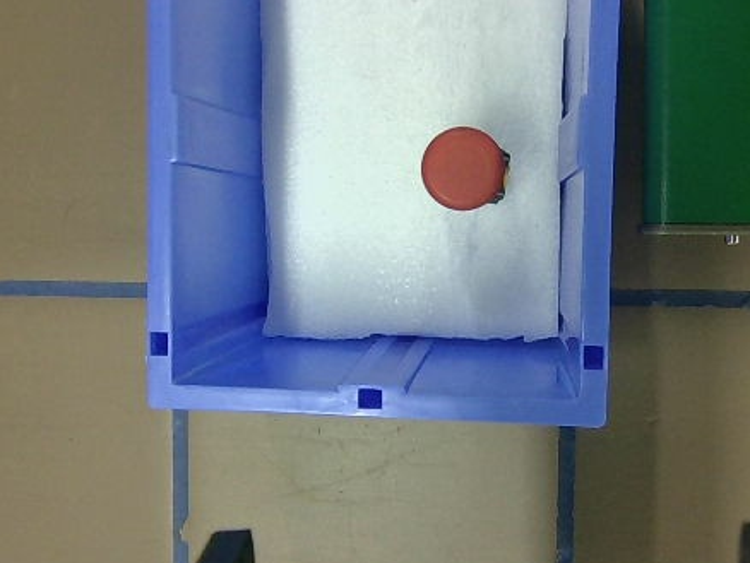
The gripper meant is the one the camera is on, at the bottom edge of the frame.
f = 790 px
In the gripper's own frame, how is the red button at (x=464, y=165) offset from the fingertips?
right 2 mm, up 79 mm and forward 212 mm

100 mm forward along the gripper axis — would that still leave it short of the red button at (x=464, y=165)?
yes

